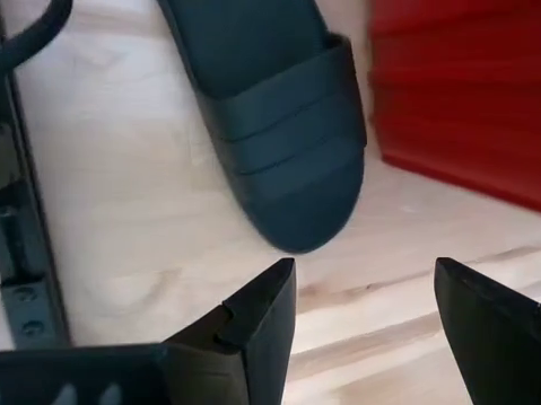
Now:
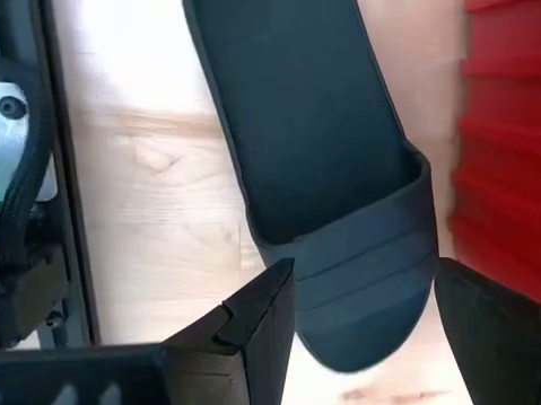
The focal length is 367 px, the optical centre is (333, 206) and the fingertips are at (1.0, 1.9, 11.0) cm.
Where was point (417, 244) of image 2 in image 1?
[345, 109]
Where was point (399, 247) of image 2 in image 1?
[327, 111]
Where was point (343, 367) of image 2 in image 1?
[293, 244]
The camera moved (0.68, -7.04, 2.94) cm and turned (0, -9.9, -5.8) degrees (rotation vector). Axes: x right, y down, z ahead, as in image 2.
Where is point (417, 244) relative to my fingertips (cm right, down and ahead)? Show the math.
Match in image 1: (345, 109)
Lens distortion: small
Corrected for the turn = (345, 109) rotated by (0, 9.9, 5.8) degrees = (419, 112)
Shift in y = 112 - 244 = -132 px
Pixels from centre = 112 - 206 = -94 px
Depth = (focal length × move down - pixels from centre × move ahead) / shift = (367 × (-7.04) - (-94) × 2.94) / (-132) = (-2583.68 - (-276.36)) / (-132) = -2307.32 / (-132) = 17.5 cm
Right of the camera = (x - centre x) × depth / focal length = (417 - 333) × 17.5 / 367 = 4.0 cm
Down from the camera = (y - centre y) × depth / focal length = (244 - 206) × 17.5 / 367 = 1.8 cm
Offset = (right, down, depth) - fingertips = (4.0, 1.8, 17.5) - (1.0, 1.9, 11.0) = (3.0, -0.1, 6.5) cm
Would closing now pinch that exact spot? no
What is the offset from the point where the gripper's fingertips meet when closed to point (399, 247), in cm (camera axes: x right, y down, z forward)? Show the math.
Match in image 1: (327, 111)
Lens distortion: small
Corrected for the turn = (327, 111) rotated by (0, 9.9, 5.8) degrees = (401, 113)
Shift in y = 113 - 247 = -134 px
Pixels from centre = 113 - 206 = -93 px
Depth = (focal length × move down - pixels from centre × move ahead) / shift = (367 × (-7.04) - (-93) × 2.94) / (-134) = (-2583.68 - (-273.42)) / (-134) = -2310.26 / (-134) = 17.2 cm
Right of the camera = (x - centre x) × depth / focal length = (399 - 333) × 17.2 / 367 = 3.1 cm
Down from the camera = (y - centre y) × depth / focal length = (247 - 206) × 17.2 / 367 = 1.9 cm
Offset = (right, down, depth) - fingertips = (3.1, 1.9, 17.2) - (1.0, 1.9, 11.0) = (2.1, 0.0, 6.2) cm
Would closing now pinch that exact spot? no
